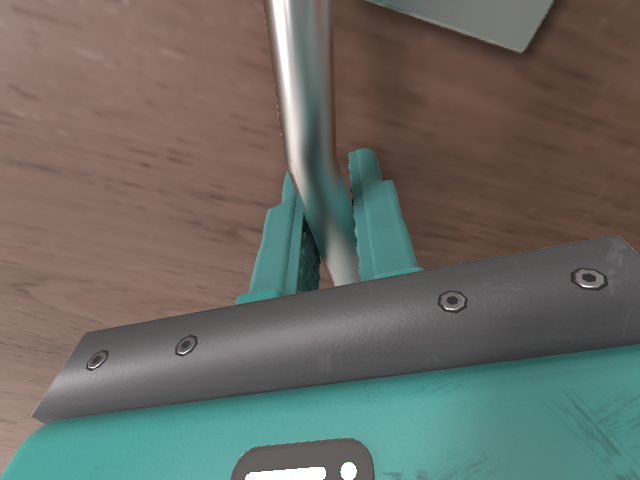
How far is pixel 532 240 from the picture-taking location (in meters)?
0.19

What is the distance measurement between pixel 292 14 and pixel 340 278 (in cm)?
8.3

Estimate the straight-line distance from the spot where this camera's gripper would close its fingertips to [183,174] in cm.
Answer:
7.6

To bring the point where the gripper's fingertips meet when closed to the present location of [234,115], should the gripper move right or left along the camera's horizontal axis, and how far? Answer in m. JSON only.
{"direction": "left", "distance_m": 0.043}

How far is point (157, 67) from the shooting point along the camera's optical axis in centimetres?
13.9

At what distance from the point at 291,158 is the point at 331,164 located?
1.1cm

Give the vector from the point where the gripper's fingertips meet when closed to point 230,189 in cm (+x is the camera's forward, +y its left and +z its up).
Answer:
(2.4, 5.1, -0.2)

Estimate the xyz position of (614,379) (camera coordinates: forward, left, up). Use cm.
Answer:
(4.2, -3.6, -1.7)

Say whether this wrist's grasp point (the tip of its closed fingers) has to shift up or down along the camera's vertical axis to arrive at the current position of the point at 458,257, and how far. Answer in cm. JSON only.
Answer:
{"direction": "down", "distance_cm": 3.7}

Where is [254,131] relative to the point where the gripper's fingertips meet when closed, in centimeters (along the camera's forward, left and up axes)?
(0.5, 3.5, 2.1)

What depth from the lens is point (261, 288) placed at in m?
0.09

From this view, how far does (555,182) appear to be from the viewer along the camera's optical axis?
6.58 inches

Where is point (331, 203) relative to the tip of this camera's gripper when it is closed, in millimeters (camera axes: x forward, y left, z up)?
(-48, 3, -16)

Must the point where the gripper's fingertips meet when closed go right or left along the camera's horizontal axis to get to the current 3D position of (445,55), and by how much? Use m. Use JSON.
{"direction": "right", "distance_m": 0.042}

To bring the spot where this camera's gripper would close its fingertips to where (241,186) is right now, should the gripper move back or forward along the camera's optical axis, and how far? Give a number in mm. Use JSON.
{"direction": "forward", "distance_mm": 23}

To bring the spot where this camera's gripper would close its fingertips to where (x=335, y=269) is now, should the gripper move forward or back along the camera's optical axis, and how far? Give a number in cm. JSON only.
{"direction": "back", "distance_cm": 2.7}

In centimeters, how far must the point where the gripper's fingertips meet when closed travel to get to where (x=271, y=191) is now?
3.9

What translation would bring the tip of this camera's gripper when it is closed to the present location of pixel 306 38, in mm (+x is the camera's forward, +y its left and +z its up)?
(-75, 9, 16)

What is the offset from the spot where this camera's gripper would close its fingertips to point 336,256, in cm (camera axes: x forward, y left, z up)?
(-3.3, 0.1, -3.3)
